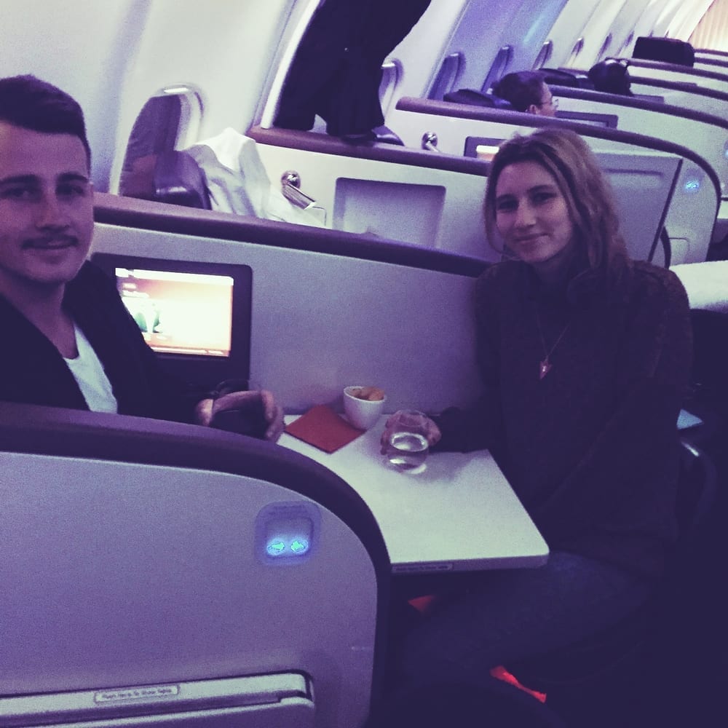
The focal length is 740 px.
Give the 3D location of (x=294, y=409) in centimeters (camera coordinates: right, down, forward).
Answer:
(-16, 11, 175)

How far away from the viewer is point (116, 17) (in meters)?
1.96

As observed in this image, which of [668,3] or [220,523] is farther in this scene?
[668,3]

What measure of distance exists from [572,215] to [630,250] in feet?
3.32

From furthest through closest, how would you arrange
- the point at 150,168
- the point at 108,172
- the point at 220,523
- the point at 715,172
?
the point at 715,172 → the point at 108,172 → the point at 150,168 → the point at 220,523

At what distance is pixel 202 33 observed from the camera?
2412 mm

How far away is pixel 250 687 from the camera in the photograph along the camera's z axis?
1.01 meters

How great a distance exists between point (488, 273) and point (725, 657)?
1.13m

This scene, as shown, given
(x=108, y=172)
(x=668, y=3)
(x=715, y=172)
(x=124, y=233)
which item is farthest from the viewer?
(x=668, y=3)

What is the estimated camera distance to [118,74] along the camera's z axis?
212cm

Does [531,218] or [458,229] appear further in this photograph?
[458,229]

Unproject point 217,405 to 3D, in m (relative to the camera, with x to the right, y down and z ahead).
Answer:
(-0.29, 0.08, 1.47)

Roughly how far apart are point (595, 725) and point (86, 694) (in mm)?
1180

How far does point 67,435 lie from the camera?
0.83 metres

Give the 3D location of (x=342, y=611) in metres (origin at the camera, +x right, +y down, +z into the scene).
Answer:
(-0.03, 0.34, 1.04)

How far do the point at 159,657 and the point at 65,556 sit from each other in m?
0.20

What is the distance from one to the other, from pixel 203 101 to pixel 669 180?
1.62 meters

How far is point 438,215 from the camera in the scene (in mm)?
2541

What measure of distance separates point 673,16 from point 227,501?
14.2 m

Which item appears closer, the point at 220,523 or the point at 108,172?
the point at 220,523

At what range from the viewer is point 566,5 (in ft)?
24.2

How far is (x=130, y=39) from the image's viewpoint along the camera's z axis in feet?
6.80

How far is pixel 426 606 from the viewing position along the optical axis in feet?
4.88
